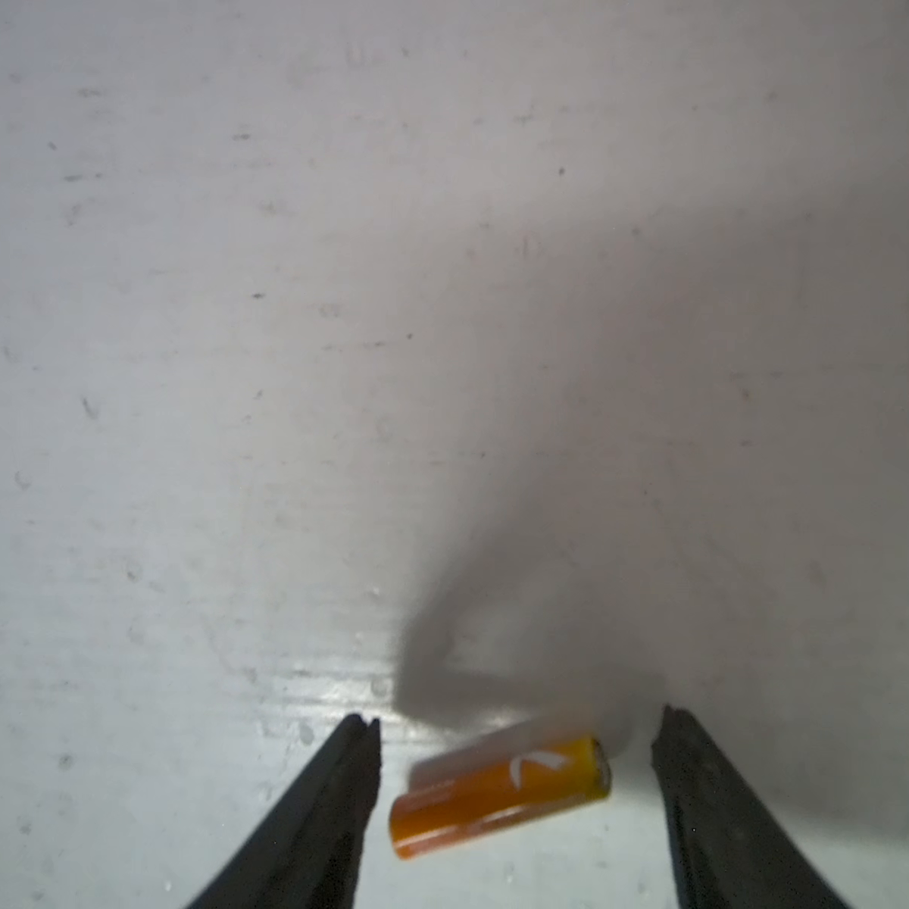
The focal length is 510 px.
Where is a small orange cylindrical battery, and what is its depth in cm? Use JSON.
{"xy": [556, 778], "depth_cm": 9.1}
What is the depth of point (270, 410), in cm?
9.3
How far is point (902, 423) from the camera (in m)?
0.079
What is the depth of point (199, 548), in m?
0.100
